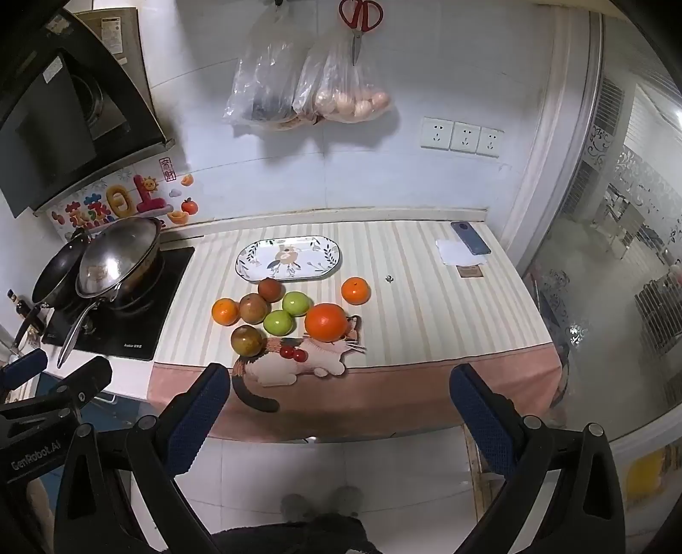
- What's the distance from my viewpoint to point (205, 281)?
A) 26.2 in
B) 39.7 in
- A) 26.2 in
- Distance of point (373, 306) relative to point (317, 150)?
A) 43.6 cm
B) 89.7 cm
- A) 43.6 cm
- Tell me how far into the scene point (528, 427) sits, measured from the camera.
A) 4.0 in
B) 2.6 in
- B) 2.6 in
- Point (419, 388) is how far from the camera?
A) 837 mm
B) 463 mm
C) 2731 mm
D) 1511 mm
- B) 463 mm
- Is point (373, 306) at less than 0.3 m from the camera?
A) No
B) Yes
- A) No
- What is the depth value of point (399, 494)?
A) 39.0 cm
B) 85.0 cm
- B) 85.0 cm
